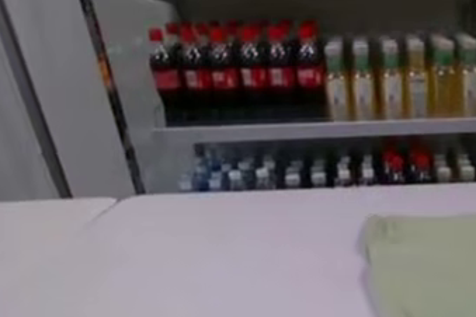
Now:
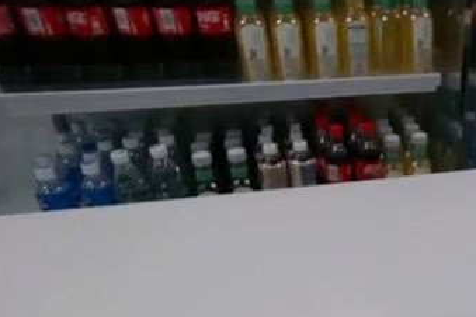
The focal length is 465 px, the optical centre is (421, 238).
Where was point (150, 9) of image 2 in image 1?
[267, 69]
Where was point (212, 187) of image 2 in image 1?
hidden
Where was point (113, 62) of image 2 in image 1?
[238, 106]
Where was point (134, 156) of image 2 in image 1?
[244, 175]
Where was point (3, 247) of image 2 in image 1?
[163, 205]
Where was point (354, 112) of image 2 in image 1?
[415, 148]
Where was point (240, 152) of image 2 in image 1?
[322, 175]
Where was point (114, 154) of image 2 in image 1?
[231, 174]
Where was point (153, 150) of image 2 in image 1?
[259, 172]
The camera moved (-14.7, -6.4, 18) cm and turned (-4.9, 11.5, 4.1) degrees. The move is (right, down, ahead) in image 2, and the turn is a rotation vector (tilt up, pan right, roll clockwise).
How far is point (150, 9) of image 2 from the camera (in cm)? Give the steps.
In image 1: (267, 69)
Lens distortion: small
Without the rotation = (267, 69) rotated by (4.9, -11.5, -4.1) degrees = (131, 20)
Shift in x = 131 − 150 = -19 px
Pixels from centre = 131 − 421 = -290 px
Depth = (focal length × move right − pixels from centre × move ahead) / shift = (465 × (-14.7) − (-290) × 18) / (-19) = (-6835.5 − (-5220)) / (-19) = -1615.5 / (-19) = 85.0 cm
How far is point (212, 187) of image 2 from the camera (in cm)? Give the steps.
In image 1: hidden, so can't triangulate
Depth by eye ≈ 104.7 cm
